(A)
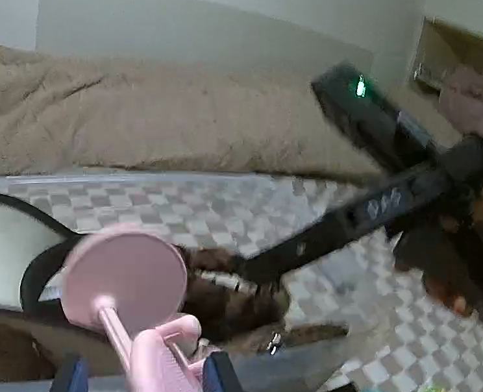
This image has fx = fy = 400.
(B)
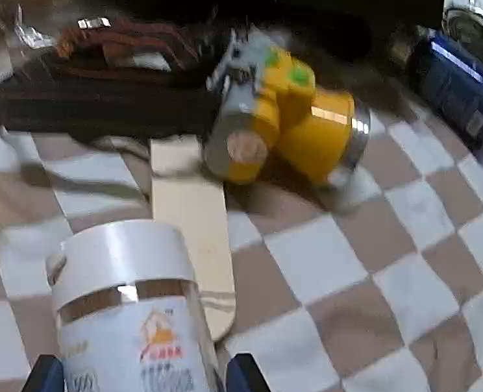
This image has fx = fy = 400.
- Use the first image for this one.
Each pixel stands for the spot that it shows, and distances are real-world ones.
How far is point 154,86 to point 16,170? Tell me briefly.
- The distance of point 154,86 from point 16,170 is about 0.408 metres.
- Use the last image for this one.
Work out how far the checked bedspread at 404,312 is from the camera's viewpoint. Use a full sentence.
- The z-distance from the camera to the checked bedspread at 404,312 is 0.194 metres.
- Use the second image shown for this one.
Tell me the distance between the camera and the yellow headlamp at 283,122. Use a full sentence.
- In camera coordinates, the yellow headlamp at 283,122 has a depth of 0.200 metres.
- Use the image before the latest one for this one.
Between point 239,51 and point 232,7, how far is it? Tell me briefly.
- Going straight from point 232,7 to point 239,51 covers 0.158 metres.
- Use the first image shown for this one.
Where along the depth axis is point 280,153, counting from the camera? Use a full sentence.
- The estimated depth of point 280,153 from the camera is 1.034 metres.
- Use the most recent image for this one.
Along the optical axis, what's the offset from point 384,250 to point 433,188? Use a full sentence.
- Compared with point 384,250, point 433,188 is farther from the lens by 0.034 metres.
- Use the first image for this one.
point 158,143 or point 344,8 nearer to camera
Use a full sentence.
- For point 158,143 versus point 344,8, closer to the camera is point 158,143.
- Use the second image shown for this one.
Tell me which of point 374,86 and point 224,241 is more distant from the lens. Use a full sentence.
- Of the two, point 374,86 and point 224,241, the farther is point 374,86.
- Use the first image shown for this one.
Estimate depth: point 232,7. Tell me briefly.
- The z-distance from the camera to point 232,7 is 1.267 metres.
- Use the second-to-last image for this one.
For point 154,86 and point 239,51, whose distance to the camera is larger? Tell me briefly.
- For point 154,86 versus point 239,51, the deeper object is point 239,51.
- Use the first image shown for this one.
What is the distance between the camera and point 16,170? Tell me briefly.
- Looking through the camera, point 16,170 is about 0.738 metres away.
